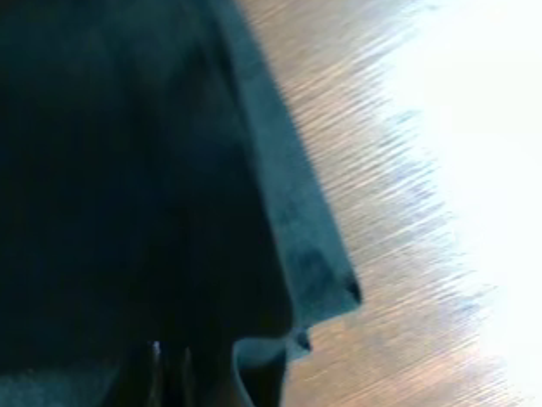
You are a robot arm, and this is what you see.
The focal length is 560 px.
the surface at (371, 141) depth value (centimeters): 21.7
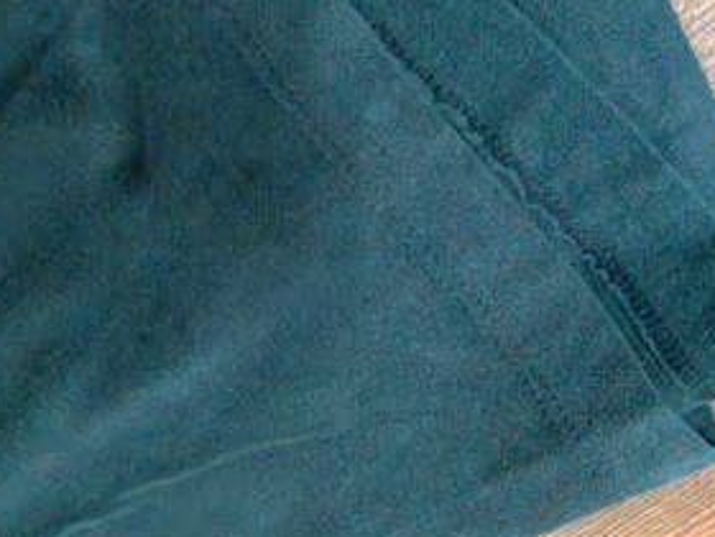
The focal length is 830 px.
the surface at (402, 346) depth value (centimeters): 19.4
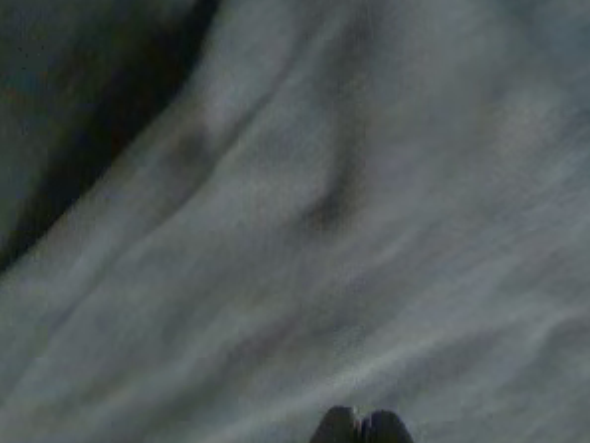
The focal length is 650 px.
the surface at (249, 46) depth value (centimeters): 15.1
